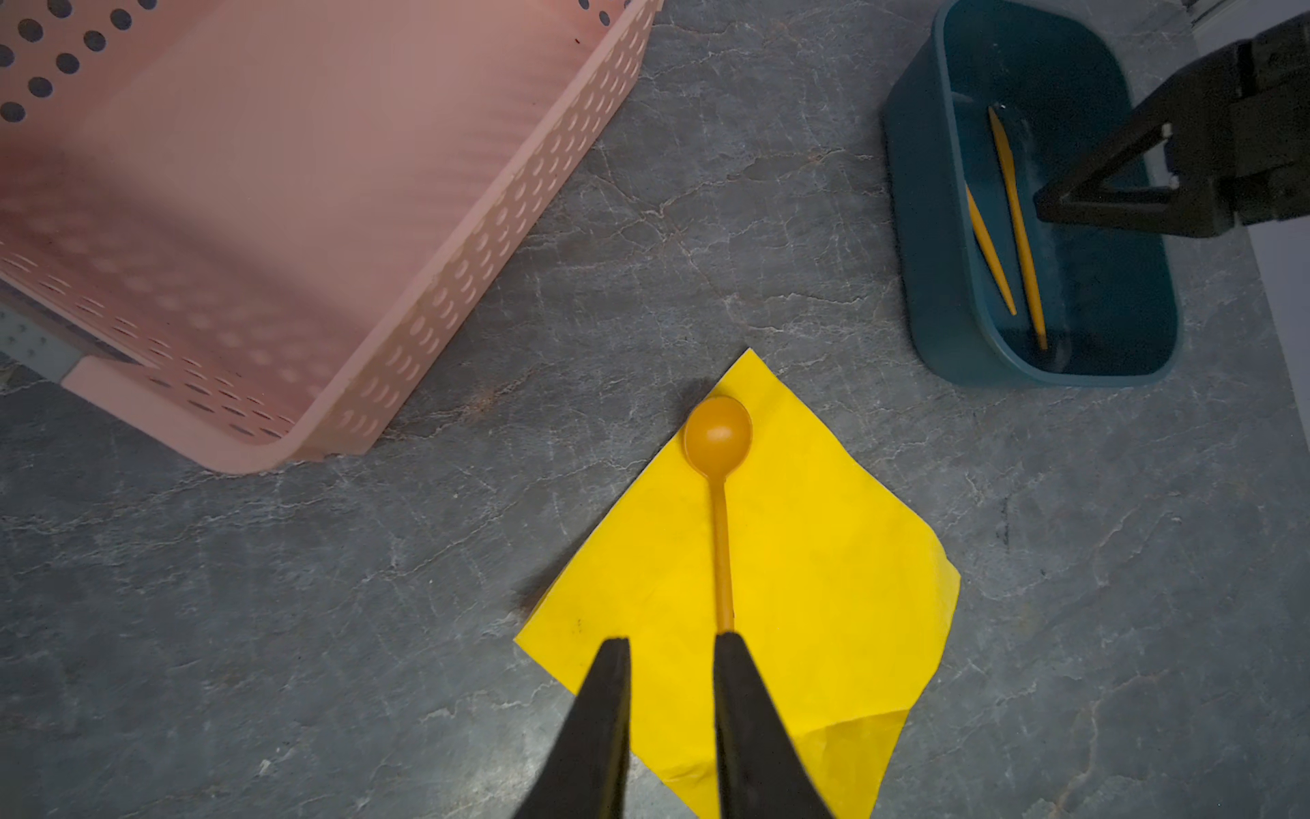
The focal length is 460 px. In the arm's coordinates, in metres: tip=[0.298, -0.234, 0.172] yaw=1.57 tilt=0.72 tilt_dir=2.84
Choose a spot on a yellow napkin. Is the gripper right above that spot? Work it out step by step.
Yellow napkin: at (814, 566)
Spot straight below the gripper: (659, 669)
Gap right in the picture ≈ 0.135 m
Gap up in the picture ≈ -0.001 m
Picture right, in the arm's axes = (cos(yaw), sin(yaw)) = (cos(1.57), sin(1.57)) = (0.001, 1.000)
Picture up, in the arm's axes = (-sin(yaw), cos(yaw)) = (-1.000, 0.001)
Move = gap right × picture right + gap up × picture up = 0.135 × (0.001, 1.000) + (-0.001) × (-1.000, 0.001) = (0.001, 0.135) m
Goal = tip + move = (0.298, -0.234) + (0.001, 0.135) = (0.299, -0.099) m
Distance to move = √(0.001² + 0.135²) = 0.135 m
Lined up (within 0.02 m)? 0.135 ≥ 0.02, so no
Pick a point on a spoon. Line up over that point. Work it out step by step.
Spoon: at (719, 497)
Spot straight below the gripper: (659, 669)
Gap right in the picture ≈ 0.075 m
Gap up in the picture ≈ 0.036 m
Picture right, in the arm's axes = (cos(yaw), sin(yaw)) = (cos(1.57), sin(1.57)) = (0.001, 1.000)
Picture up, in the arm's axes = (-sin(yaw), cos(yaw)) = (-1.000, 0.001)
Move = gap right × picture right + gap up × picture up = 0.075 × (0.001, 1.000) + 0.036 × (-1.000, 0.001) = (-0.036, 0.075) m
Goal = tip + move = (0.298, -0.234) + (-0.036, 0.075) = (0.262, -0.159) m
Distance to move = √((-0.036)² + 0.075²) = 0.083 m
Lined up before the move (within 0.02 m)? 0.083 ≥ 0.02, so no
